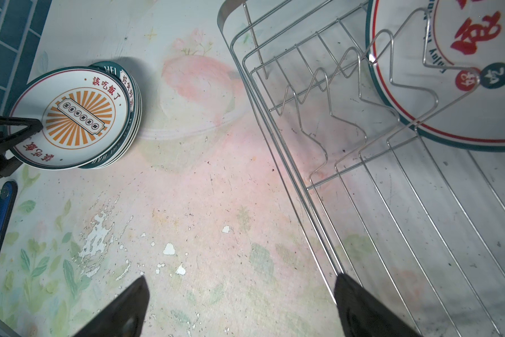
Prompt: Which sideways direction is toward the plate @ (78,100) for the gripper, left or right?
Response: left

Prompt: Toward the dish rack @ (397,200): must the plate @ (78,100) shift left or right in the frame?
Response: right

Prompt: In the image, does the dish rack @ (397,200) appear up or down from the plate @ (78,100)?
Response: down

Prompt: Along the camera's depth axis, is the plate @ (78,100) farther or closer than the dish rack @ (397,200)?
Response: farther

